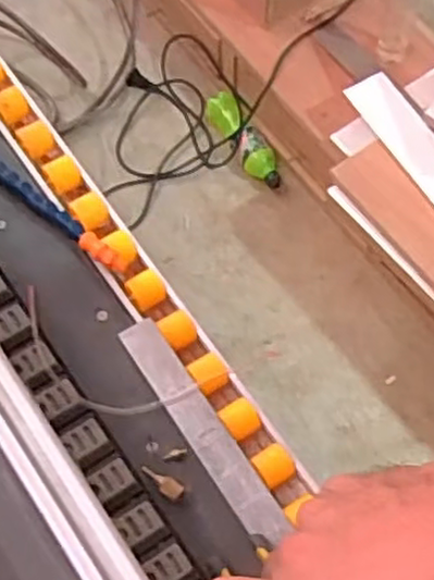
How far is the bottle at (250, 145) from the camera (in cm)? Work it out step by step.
Edge pixels: (211, 96), (279, 188)
True size ≈ 23.1 cm
Apparent size = √((279 - 211)² + (188 - 96)²) = 114 px
Focal length ≈ 770 px
Depth = focal length × true size / apparent size = 770 × 23.1 / 114 = 156.0 cm
